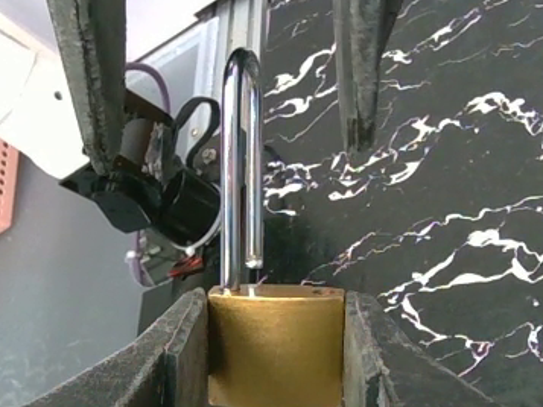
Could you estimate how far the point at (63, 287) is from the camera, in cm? 70.8 centimeters
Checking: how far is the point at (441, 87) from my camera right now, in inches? 19.4 inches
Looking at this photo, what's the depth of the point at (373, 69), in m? 0.137 meters
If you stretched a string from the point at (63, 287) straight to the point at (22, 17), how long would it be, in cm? 32.5 centimeters
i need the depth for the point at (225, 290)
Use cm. 14.7 centimeters
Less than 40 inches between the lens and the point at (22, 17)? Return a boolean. true
